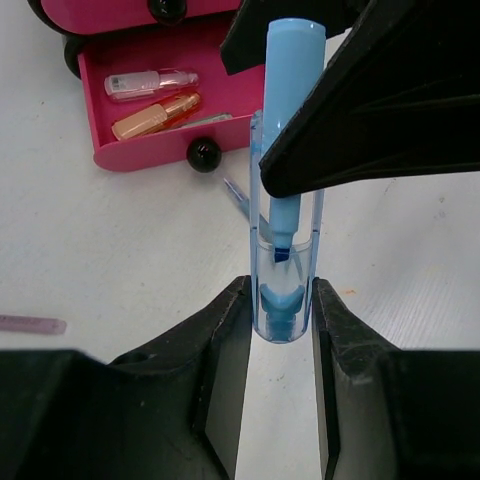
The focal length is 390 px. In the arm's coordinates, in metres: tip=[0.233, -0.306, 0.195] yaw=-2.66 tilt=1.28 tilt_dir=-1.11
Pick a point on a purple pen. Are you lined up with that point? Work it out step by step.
Purple pen: at (11, 325)
Going straight down, the gripper lands at: (282, 287)
Gap right in the picture ≈ -0.201 m
Gap up in the picture ≈ 0.014 m (as if seen from straight overhead; perspective puts the point's pixel below the landing spot)
Picture right, in the arm's axes = (cos(yaw), sin(yaw)) = (cos(-2.66), sin(-2.66)) = (-0.886, -0.463)
Picture up, in the arm's axes = (-sin(yaw), cos(yaw)) = (0.463, -0.886)
Move = gap right × picture right + gap up × picture up = -0.201 × (-0.886, -0.463) + 0.014 × (0.463, -0.886) = (0.185, 0.081) m
New position = tip + move = (0.233, -0.306) + (0.185, 0.081) = (0.418, -0.225) m
Distance to move = √(0.185² + 0.081²) = 0.202 m
Lined up (within 0.02 m)? 0.202 ≥ 0.02, so no
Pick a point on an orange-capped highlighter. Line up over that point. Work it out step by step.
Orange-capped highlighter: at (171, 110)
Going straight down, the gripper lands at: (282, 287)
Gap right in the picture ≈ -0.100 m
Gap up in the picture ≈ 0.209 m
Picture right, in the arm's axes = (cos(yaw), sin(yaw)) = (cos(-2.66), sin(-2.66)) = (-0.886, -0.463)
Picture up, in the arm's axes = (-sin(yaw), cos(yaw)) = (0.463, -0.886)
Move = gap right × picture right + gap up × picture up = -0.100 × (-0.886, -0.463) + 0.209 × (0.463, -0.886) = (0.185, -0.139) m
New position = tip + move = (0.233, -0.306) + (0.185, -0.139) = (0.418, -0.445) m
Distance to move = √(0.185² + (-0.139)²) = 0.231 m
Lined up before the move (within 0.02 m)? 0.231 ≥ 0.02, so no
